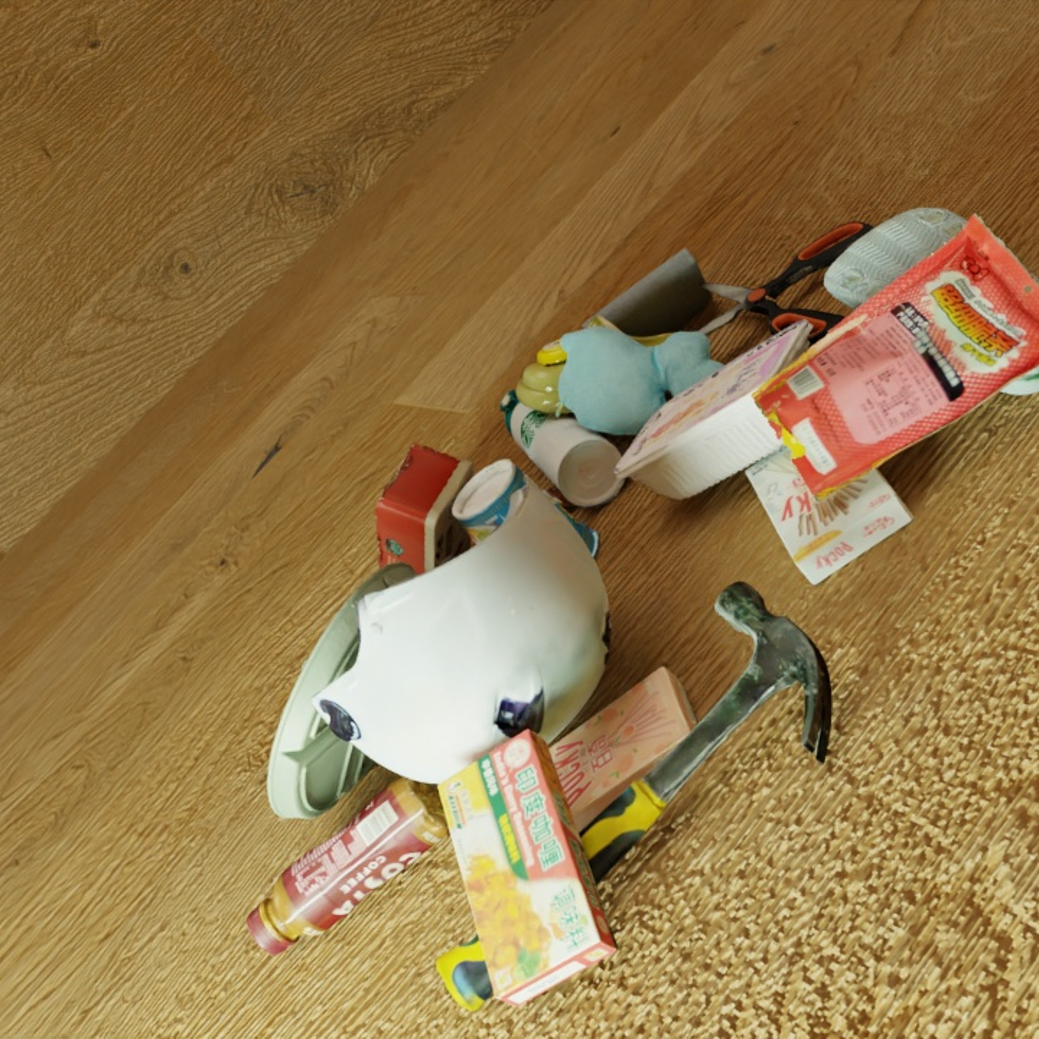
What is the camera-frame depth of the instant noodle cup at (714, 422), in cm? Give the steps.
Edges: (616, 467), (807, 347)
True size across the view ≈ 18.6 cm
Apparent size = √((807 − 616)² + (467 − 347)²) = 226 px
Focal length ≈ 1320 px
Depth = focal length × true size ÷ apparent size = 1320 × 18.6 ÷ 226 = 108.6 cm
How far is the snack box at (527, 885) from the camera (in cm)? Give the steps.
Edges: (477, 759), (552, 988)
True size across the view ≈ 15.2 cm
Apparent size = √((552 − 477)² + (988 − 759)²) = 241 px
Depth = focal length × true size ÷ apparent size = 1320 × 15.2 ÷ 241 = 83.3 cm
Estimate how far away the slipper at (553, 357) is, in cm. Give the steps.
Edges: (547, 415), (661, 334)
True size across the view ≈ 13.7 cm
Apparent size = √((661 − 547)² + (415 − 334)²) = 140 px
Depth = focal length × true size ÷ apparent size = 1320 × 13.7 ÷ 140 = 129.2 cm
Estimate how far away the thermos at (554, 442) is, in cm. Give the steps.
Edges: (500, 406), (624, 481)
True size across the view ≈ 14.4 cm
Apparent size = √((624 − 500)² + (481 − 406)²) = 145 px
Depth = focal length × true size ÷ apparent size = 1320 × 14.4 ÷ 145 = 131.1 cm
